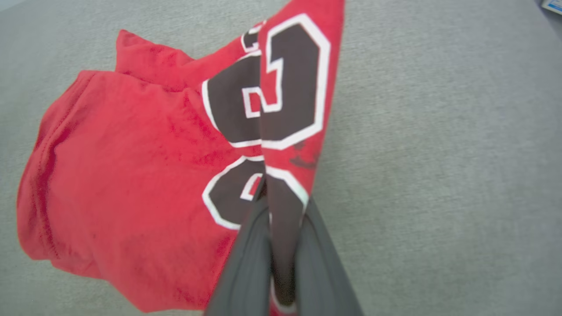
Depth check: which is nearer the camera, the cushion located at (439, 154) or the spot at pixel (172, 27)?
cushion located at (439, 154)
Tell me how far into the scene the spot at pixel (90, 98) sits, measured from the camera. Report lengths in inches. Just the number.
5.8
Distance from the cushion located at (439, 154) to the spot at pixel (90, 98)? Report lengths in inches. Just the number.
9.8
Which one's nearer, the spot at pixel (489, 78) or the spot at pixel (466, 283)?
spot at pixel (466, 283)
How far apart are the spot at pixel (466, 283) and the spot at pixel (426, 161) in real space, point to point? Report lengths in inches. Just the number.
3.2
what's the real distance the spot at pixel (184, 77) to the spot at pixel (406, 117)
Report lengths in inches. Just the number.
6.3
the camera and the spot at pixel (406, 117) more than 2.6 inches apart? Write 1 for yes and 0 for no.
1
